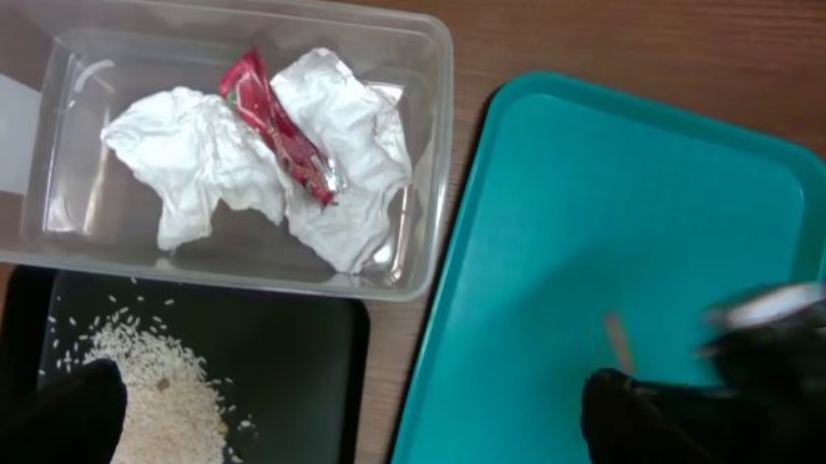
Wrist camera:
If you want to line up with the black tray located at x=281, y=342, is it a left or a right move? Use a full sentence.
To center on the black tray located at x=281, y=342, the arm must translate left.
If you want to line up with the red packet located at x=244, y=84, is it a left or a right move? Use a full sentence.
To center on the red packet located at x=244, y=84, the arm must translate left.
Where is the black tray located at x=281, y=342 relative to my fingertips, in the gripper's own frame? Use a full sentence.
The fingertips will meet the black tray located at x=281, y=342 after a gripper-frame move of 6.1 centimetres to the left, 19.2 centimetres down and 23.7 centimetres forward.
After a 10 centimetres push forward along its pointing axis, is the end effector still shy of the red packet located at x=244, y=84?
Yes
